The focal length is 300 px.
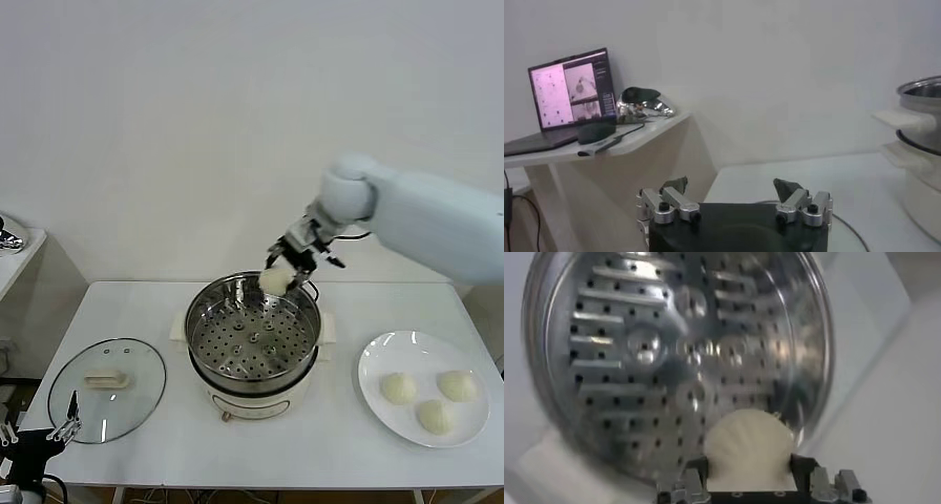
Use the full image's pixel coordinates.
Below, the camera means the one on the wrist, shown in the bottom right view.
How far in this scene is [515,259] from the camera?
1.343ft

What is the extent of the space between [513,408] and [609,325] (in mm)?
205

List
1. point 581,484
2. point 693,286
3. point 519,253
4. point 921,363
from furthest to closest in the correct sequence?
1. point 921,363
2. point 519,253
3. point 693,286
4. point 581,484

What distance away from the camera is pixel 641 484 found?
259 millimetres

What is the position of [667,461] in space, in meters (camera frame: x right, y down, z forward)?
(-0.062, 0.093, 0.332)

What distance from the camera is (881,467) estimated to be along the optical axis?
0.534 meters

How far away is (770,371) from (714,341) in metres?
0.081

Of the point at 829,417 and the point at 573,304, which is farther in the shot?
the point at 829,417

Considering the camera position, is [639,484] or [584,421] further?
[584,421]

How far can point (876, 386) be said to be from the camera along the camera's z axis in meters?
0.615

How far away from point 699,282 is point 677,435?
6.96 inches

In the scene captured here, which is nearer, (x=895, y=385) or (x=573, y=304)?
(x=573, y=304)

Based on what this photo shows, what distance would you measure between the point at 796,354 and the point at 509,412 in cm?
38.0

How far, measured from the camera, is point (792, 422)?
0.334 m

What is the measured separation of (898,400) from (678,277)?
1.560 feet

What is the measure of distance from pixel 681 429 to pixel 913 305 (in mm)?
690

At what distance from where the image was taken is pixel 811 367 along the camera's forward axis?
1.149 feet

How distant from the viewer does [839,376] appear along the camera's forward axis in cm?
62.2

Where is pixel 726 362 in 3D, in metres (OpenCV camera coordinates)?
(0.005, -0.018, 0.357)

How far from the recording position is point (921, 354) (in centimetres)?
58.9

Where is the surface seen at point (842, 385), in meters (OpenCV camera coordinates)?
(0.260, 0.016, 0.626)

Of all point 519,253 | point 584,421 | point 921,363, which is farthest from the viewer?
point 921,363

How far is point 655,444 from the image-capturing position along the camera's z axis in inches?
12.88
